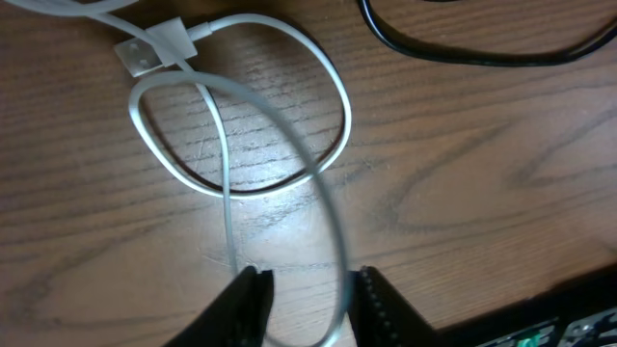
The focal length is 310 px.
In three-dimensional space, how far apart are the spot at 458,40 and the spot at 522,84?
2 inches.
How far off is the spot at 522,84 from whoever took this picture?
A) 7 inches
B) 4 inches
A
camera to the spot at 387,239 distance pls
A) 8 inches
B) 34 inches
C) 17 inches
A
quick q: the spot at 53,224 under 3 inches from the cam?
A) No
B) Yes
A
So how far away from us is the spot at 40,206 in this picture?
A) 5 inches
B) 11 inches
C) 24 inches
A
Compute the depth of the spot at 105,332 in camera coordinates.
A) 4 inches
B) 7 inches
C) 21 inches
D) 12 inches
B
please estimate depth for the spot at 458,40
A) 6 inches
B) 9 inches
A
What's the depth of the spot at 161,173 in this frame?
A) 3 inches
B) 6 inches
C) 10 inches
B
